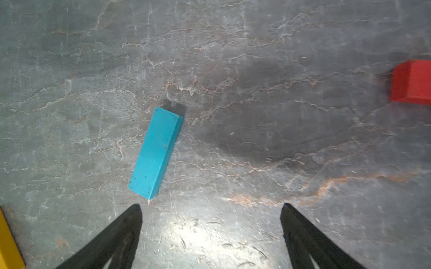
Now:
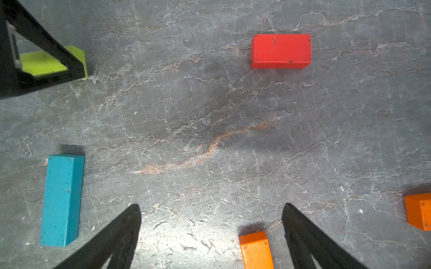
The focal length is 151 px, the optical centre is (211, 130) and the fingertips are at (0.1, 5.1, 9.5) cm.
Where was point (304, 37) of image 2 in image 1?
out of view
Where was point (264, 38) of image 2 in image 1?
[426, 67]
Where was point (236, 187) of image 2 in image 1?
[349, 246]
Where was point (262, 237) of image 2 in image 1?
out of view
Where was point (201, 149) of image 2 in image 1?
[307, 189]
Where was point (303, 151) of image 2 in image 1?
out of view
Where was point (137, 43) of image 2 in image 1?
[243, 56]
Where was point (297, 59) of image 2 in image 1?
out of view
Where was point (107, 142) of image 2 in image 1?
[197, 160]
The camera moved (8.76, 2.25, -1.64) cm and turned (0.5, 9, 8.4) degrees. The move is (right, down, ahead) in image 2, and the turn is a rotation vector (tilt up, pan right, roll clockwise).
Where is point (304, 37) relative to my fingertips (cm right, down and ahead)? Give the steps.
Match in image 1: out of view, so can't triangulate
Depth by eye ≈ 16.2 cm
Right of the camera ≈ 10.0 cm
Down from the camera ≈ -9.4 cm
Offset = (right, down, depth) - fingertips = (10.0, -9.4, 16.2) - (0.1, 5.1, 9.5) = (9.9, -14.5, 6.7) cm
Between the fingers? no
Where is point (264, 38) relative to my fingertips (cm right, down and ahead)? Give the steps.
Match in image 1: (426, 67)
Lens distortion: small
With the camera's turn undone = (426, 67) rotated by (-0.5, -9, -8.4) degrees = (358, 55)
Parallax in x = 358 - 264 = 94 px
Pixels from centre = 358 - 211 = 147 px
Depth = (focal length · move right - pixels from centre · move ahead) / parallax = (151 · 8.76 - 147 · (-1.64)) / 94 = (1322.76 - (-241.08)) / 94 = 1563.84 / 94 = 16.6 cm
Right of the camera ≈ 5.9 cm
Down from the camera ≈ -9.4 cm
Offset = (right, down, depth) - fingertips = (5.9, -9.4, 16.6) - (0.1, 5.1, 9.5) = (5.8, -14.5, 7.1) cm
Between the fingers? no
